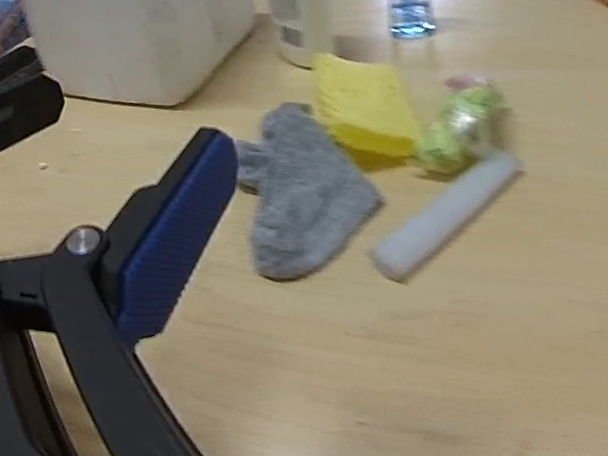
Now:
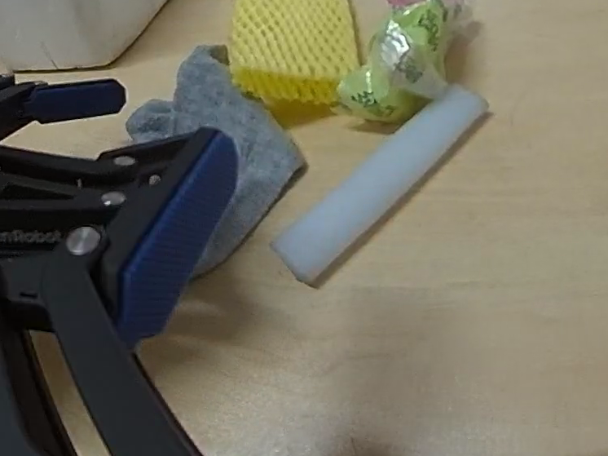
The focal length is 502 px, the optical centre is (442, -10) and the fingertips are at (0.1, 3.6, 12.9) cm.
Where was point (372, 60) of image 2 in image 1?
[441, 126]
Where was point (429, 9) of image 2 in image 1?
[489, 92]
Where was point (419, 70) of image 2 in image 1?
[479, 135]
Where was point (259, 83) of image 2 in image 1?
[346, 136]
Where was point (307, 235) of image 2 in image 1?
[398, 246]
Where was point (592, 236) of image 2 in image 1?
[607, 257]
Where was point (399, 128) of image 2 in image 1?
[455, 178]
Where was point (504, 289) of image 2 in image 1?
[545, 288]
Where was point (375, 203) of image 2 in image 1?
[447, 227]
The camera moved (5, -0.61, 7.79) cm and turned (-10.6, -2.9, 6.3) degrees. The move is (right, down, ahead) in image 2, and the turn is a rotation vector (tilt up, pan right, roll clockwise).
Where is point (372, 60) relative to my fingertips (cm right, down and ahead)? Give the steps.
In image 1: (441, 126)
Lens distortion: small
Without the rotation = (441, 126) rotated by (10.6, 2.9, -6.3) degrees = (476, 28)
Shift in x = 476 − 372 = 104 px
Pixels from centre = 476 − 442 = 34 px
Depth = (focal length × move right − pixels from centre × move ahead) / shift = (502 × 5 − 34 × 7.79) / 104 = (2510 − 264.86) / 104 = 2245.14 / 104 = 21.6 cm
Right of the camera = (x − centre x) × depth / focal length = (372 − 442) × 21.6 / 502 = -3.0 cm
Down from the camera = (y − centre y) × depth / focal length = (60 − (-10)) × 21.6 / 502 = 3.0 cm
Offset = (right, down, depth) − fingertips = (-3.0, 3.0, 21.6) − (0.1, 3.6, 12.9) = (-3.1, -0.6, 8.7) cm
Is that point where the fingertips would close? no
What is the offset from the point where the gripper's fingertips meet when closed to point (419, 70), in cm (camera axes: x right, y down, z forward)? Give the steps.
In image 1: (479, 135)
Lens distortion: small
Without the rotation = (479, 135) rotated by (10.6, 2.9, -6.3) degrees = (513, 33)
Shift in x = 513 − 419 = 94 px
Pixels from centre = 513 − 442 = 71 px
Depth = (focal length × move right − pixels from centre × move ahead) / shift = (502 × 5 − 71 × 7.79) / 94 = (2510 − 553.09) / 94 = 1956.91 / 94 = 20.8 cm
Right of the camera = (x − centre x) × depth / focal length = (419 − 442) × 20.8 / 502 = -1.0 cm
Down from the camera = (y − centre y) × depth / focal length = (70 − (-10)) × 20.8 / 502 = 3.3 cm
Offset = (right, down, depth) − fingertips = (-1.0, 3.3, 20.8) − (0.1, 3.6, 12.9) = (-1.1, -0.3, 7.9) cm
Is that point where the fingertips would close? no
